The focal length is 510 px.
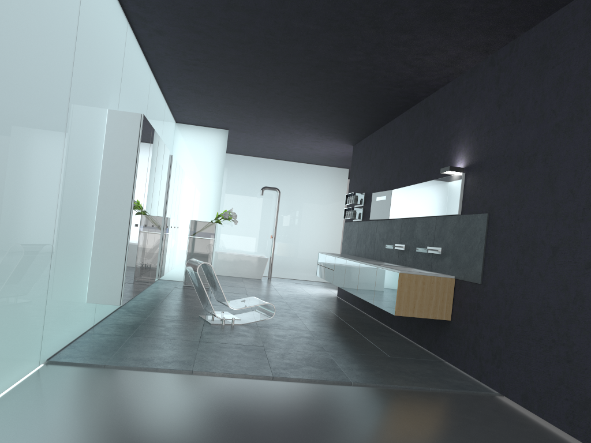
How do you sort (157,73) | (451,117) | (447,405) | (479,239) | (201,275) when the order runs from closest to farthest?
(447,405), (479,239), (451,117), (157,73), (201,275)

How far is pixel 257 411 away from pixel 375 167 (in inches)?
294

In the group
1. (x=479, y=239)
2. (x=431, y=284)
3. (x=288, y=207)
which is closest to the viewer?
(x=479, y=239)

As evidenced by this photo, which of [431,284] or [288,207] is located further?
[288,207]

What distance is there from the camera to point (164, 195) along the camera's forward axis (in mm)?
8485

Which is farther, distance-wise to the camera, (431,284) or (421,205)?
(421,205)

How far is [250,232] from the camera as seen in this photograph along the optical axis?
53.6 ft

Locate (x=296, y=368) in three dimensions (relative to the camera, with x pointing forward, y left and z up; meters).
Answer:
(5.32, -0.01, -1.41)

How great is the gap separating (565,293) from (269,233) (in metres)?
12.5

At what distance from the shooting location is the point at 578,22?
180 inches

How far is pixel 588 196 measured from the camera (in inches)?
166

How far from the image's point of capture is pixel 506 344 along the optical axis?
515 cm

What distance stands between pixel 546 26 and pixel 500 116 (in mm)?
1025

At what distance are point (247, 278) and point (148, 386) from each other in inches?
427

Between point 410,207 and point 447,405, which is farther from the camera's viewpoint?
point 410,207

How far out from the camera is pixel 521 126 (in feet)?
17.4

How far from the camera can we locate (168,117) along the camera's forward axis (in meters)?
10.9

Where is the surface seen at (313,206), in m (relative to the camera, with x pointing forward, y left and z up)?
(16.59, -0.59, 0.86)

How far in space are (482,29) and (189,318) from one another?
5.35 meters

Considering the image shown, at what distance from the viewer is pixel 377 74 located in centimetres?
726

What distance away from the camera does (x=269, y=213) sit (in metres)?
16.4

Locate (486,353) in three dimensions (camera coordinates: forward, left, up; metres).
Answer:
(5.51, -2.06, -1.30)

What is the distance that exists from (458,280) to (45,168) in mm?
4739
